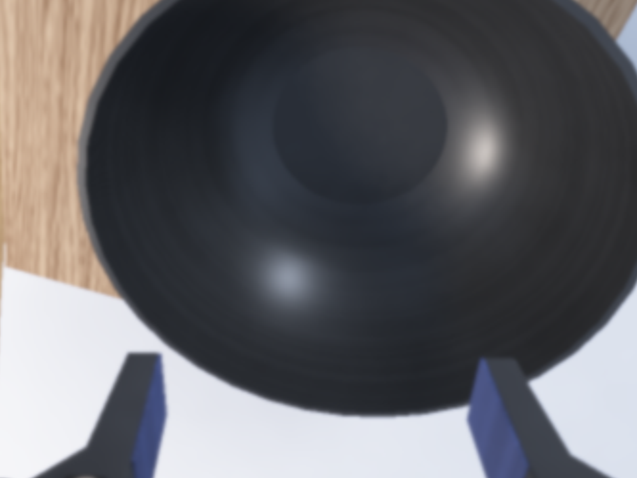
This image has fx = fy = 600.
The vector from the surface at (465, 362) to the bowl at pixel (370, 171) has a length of 9 centimetres.
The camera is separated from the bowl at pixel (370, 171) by 28 centimetres.
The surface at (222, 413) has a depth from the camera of 40 centimetres.
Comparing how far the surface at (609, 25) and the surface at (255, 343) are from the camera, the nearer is the surface at (609, 25).
